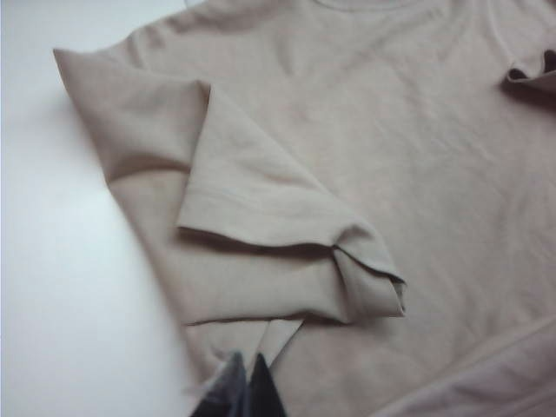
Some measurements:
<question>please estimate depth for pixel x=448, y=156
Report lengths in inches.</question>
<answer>The camera is 11.7 in from pixel x=448, y=156.</answer>
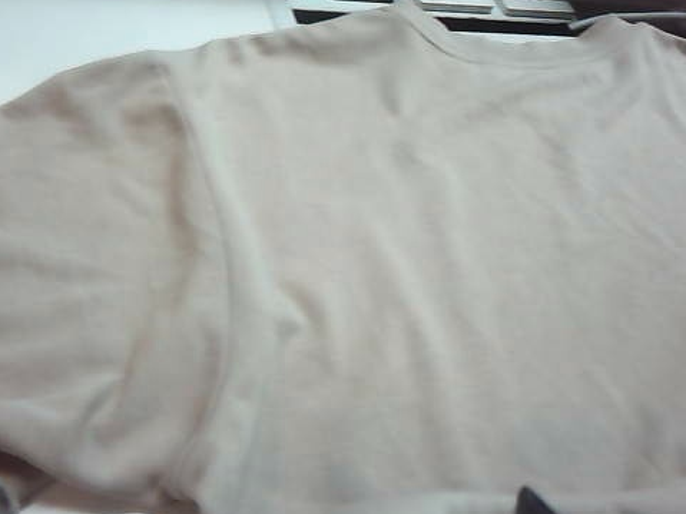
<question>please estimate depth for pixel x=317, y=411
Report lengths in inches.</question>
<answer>The camera is 9.7 in from pixel x=317, y=411.</answer>
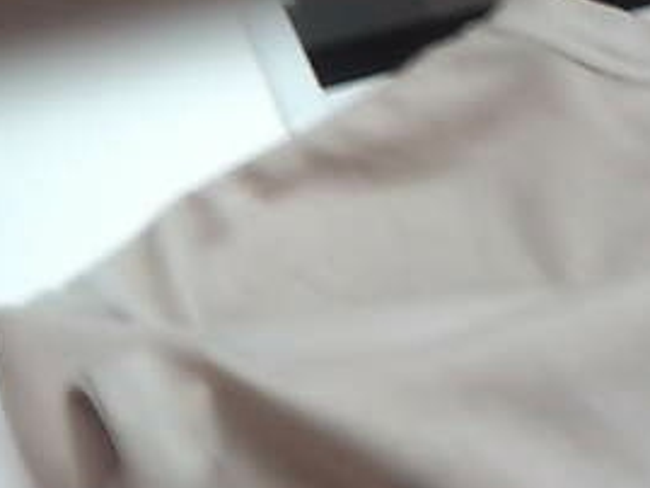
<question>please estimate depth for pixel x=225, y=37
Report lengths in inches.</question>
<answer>The camera is 13.2 in from pixel x=225, y=37.</answer>
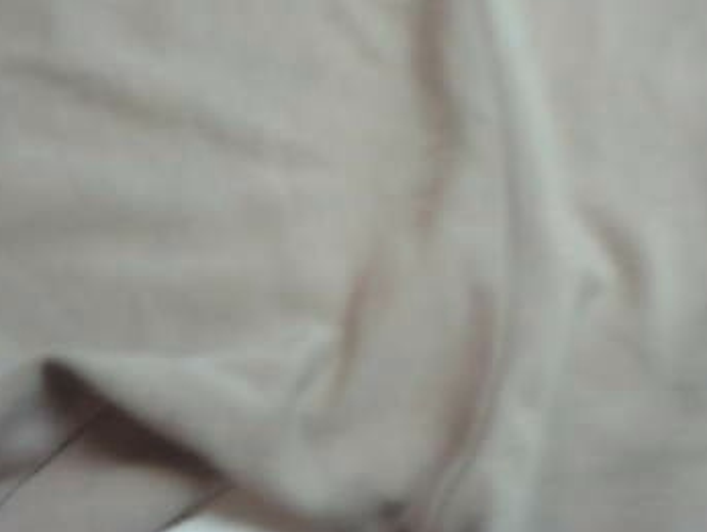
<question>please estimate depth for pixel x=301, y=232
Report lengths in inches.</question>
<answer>The camera is 8.9 in from pixel x=301, y=232.</answer>
